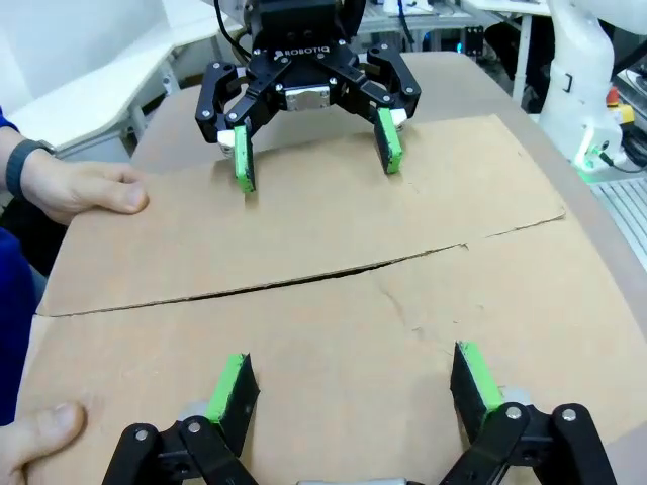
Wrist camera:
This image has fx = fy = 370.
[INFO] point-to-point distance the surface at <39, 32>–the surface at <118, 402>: 1826 millimeters
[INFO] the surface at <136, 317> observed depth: 170 millimeters
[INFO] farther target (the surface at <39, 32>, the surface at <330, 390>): the surface at <39, 32>
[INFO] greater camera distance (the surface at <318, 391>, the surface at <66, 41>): the surface at <66, 41>
